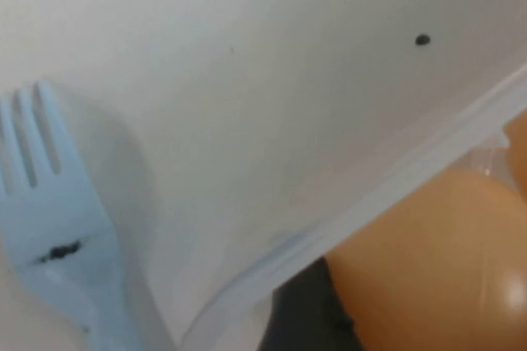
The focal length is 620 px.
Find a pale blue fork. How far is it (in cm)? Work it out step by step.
Location: (56, 229)
Endpoints: (16, 274), (115, 231)
Apparent size = sqrt((115 - 16)**2 + (274 - 231)**2) = 108 px
Actual size ~ 2.6 cm
Distance from the camera = focal length * actual size / apparent size = 620 * 2.6 / 108 = 14.9 cm
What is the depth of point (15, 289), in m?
0.166
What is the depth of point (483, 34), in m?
0.140
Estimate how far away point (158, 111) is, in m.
0.153
